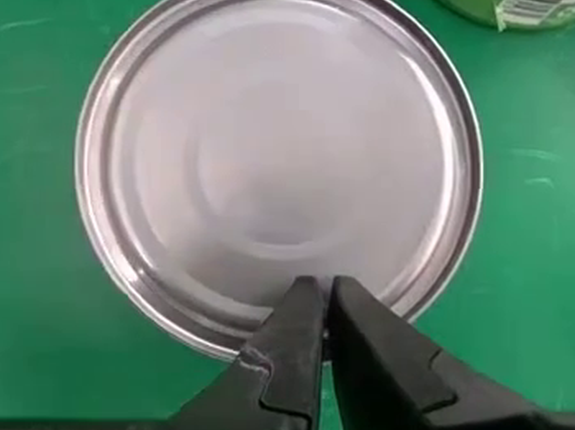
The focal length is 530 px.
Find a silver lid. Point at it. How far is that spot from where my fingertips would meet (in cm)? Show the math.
Where the fingertips would meet: pixel (331, 302), depth: about 10.9 cm
Silver lid: pixel (280, 163), depth: about 13.4 cm
Forward = object depth - fingertip depth = 13.4 - 10.9 = 2.5 cm
Right of the fingertips: about -1.0 cm
Down from the fingertips: about -3.1 cm
Straight-line distance = sqrt(forward^2 + right^2 + down^2) = sqrt(2.5^2 + (-1.0)^2 + (-3.1)^2) = 4.1 cm
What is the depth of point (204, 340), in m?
0.13
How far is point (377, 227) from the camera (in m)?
0.14
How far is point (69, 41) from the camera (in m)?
0.15
